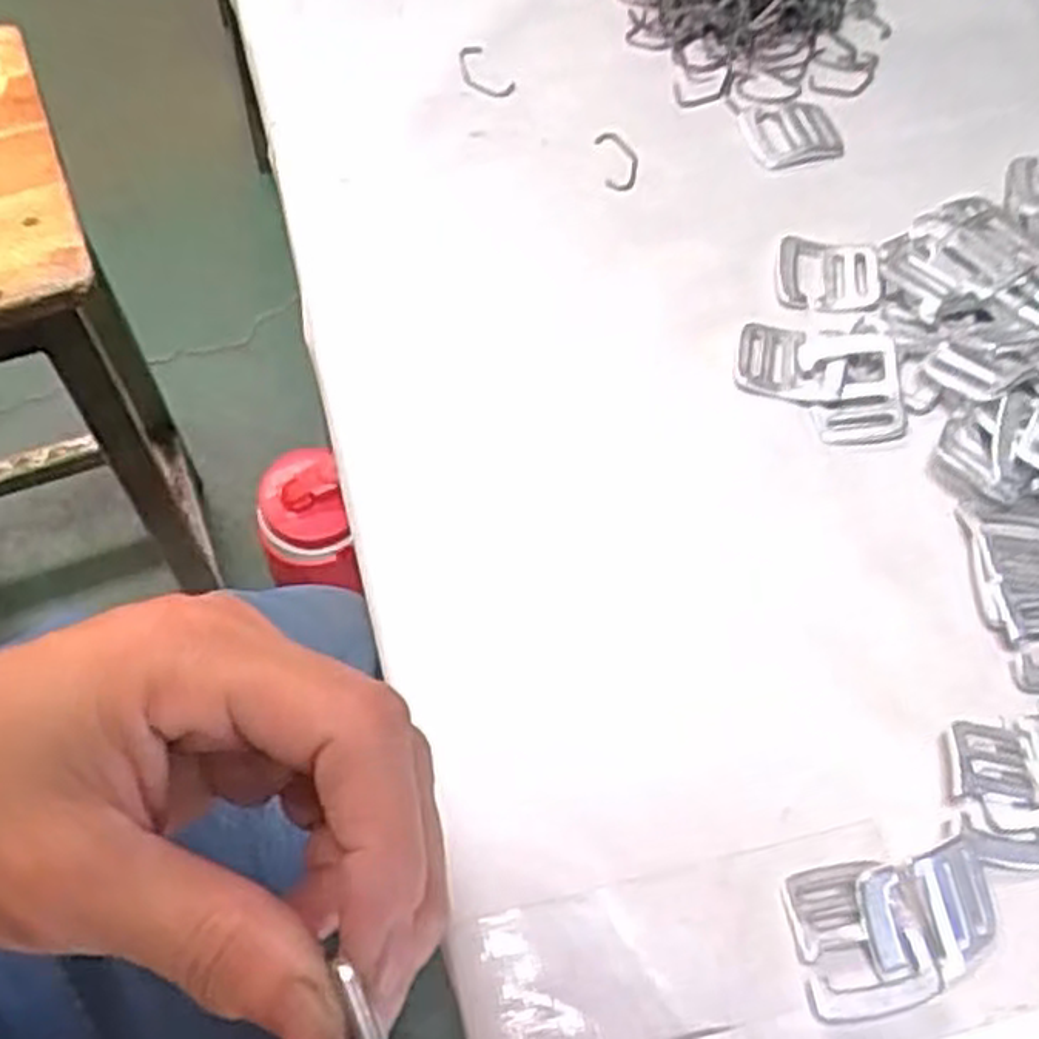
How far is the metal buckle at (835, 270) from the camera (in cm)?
47.4
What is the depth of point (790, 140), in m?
0.529
